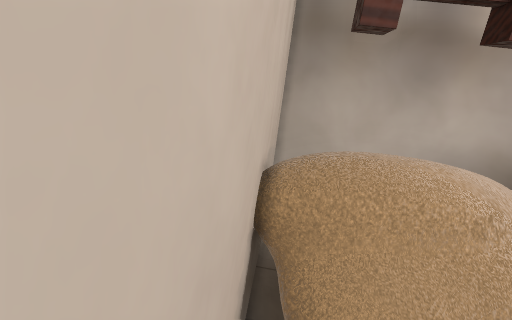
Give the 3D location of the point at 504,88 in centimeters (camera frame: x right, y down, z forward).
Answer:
(117.9, -33.9, 133.6)

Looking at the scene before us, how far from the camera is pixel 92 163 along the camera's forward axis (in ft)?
0.221

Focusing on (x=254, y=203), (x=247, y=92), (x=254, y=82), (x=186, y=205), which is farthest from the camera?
(x=254, y=203)

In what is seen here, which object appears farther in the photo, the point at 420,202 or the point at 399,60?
the point at 399,60

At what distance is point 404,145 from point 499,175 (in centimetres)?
50.3

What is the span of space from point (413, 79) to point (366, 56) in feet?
0.840

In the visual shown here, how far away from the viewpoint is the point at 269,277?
1.236 m

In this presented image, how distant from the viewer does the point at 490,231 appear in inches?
25.09

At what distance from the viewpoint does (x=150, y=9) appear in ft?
0.271

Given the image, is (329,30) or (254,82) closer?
(254,82)

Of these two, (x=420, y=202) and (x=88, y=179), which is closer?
(x=88, y=179)

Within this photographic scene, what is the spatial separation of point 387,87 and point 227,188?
1389mm

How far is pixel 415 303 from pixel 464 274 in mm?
144

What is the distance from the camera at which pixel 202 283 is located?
0.687 feet

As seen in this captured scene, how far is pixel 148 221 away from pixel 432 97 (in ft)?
5.277

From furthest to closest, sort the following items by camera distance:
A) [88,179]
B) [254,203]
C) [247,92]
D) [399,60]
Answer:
[399,60]
[254,203]
[247,92]
[88,179]

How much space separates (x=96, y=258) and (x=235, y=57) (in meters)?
0.168

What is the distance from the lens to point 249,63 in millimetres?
271

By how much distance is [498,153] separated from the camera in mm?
1420

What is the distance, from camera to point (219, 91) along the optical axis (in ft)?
0.574

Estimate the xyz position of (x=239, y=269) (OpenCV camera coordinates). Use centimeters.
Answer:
(-2.9, 19.2, 49.3)

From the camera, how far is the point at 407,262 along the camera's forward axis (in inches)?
23.01

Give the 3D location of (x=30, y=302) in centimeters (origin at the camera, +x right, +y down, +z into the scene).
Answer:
(-4.4, 2.8, 5.5)
